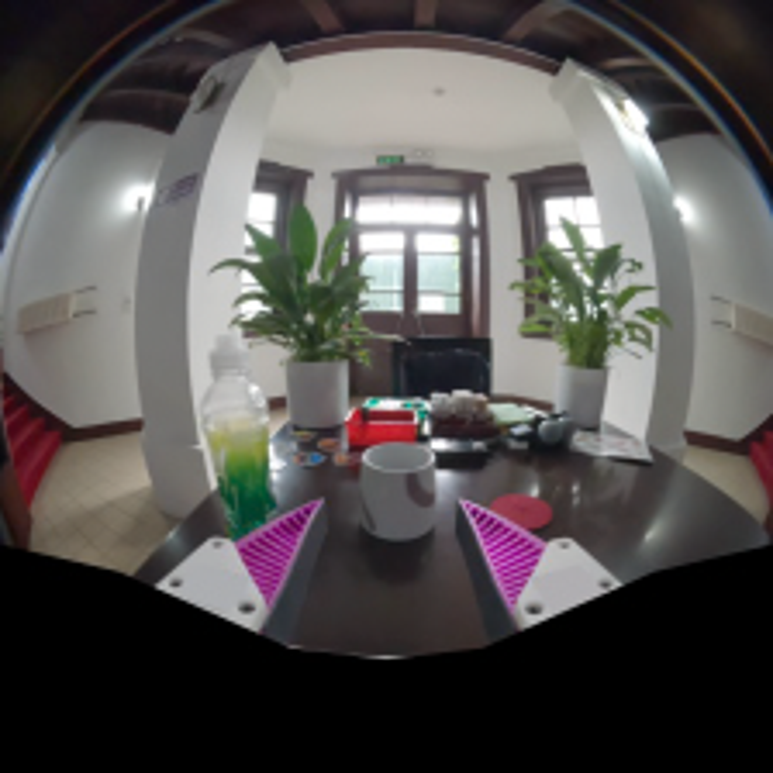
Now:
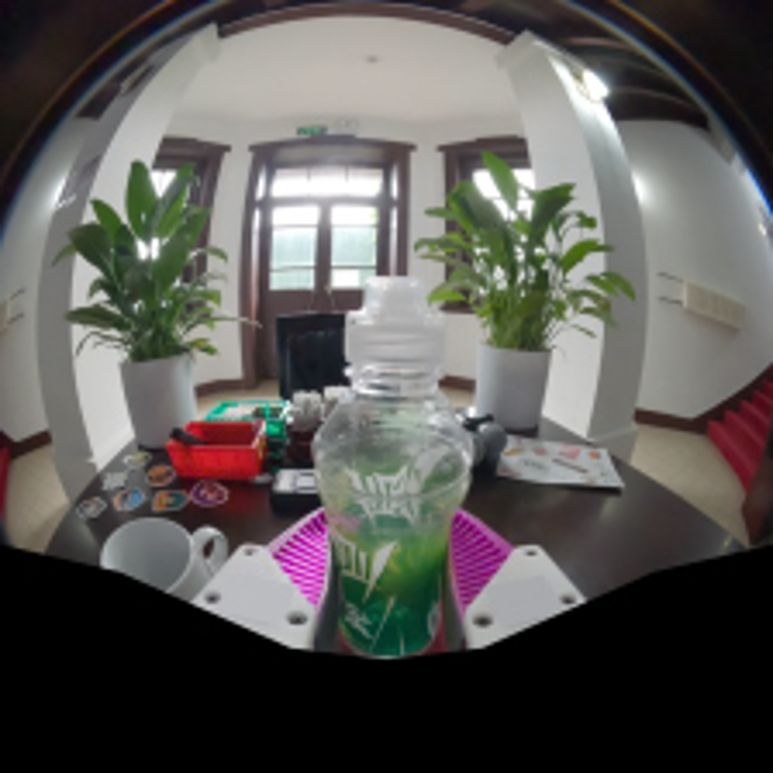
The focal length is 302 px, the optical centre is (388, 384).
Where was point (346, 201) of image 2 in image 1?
[429, 229]
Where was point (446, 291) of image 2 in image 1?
[533, 322]
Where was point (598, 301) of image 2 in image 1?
[644, 331]
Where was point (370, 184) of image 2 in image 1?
[450, 212]
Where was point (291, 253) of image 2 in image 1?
[380, 277]
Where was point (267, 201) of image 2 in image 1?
[354, 227]
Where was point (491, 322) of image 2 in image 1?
[567, 348]
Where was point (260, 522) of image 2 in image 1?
hidden
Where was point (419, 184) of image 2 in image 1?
[496, 213]
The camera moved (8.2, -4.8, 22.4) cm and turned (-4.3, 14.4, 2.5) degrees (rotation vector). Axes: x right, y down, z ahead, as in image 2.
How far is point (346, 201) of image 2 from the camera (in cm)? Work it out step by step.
Match in image 1: (429, 229)
Lens distortion: too large to triangulate
Depth by eye ≈ 325.5 cm
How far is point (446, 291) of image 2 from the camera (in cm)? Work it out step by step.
Match in image 1: (533, 322)
Lens distortion: too large to triangulate
Depth by eye ≈ 74.1 cm
